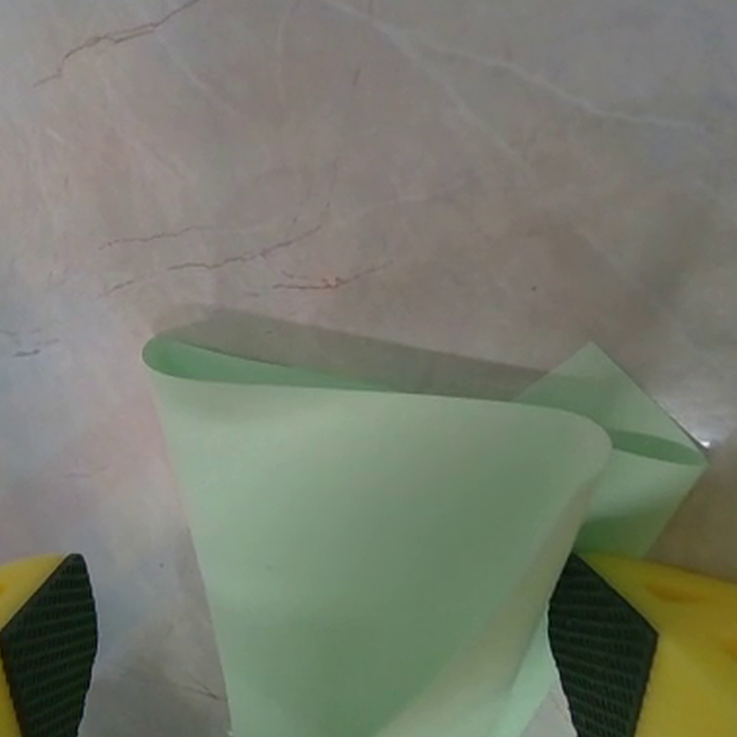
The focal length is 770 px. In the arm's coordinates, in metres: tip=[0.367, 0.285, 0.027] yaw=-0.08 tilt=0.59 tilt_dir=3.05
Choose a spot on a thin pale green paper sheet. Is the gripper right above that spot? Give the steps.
Thin pale green paper sheet: at (385, 535)
Spot straight below the gripper: (383, 522)
Offset right in the image ≈ 0.000 m
Offset up in the image ≈ -0.002 m
Image right, in the arm's axes = (cos(yaw), sin(yaw)) = (cos(-0.08), sin(-0.08)) = (0.997, -0.080)
Image up, in the arm's axes = (-sin(yaw), cos(yaw)) = (0.080, 0.997)
Move = offset right · image right + offset up · image up = 0.000 · (0.997, -0.080) + (-0.002) · (0.080, 0.997) = (0.000, -0.002) m
New position = tip + move = (0.367, 0.285) + (0.000, -0.002) = (0.367, 0.283) m
Length of the move = √(0.000² + (-0.002)²) = 0.002 m
Lined up (within 0.02 m)? 0.002 < 0.02, so yes
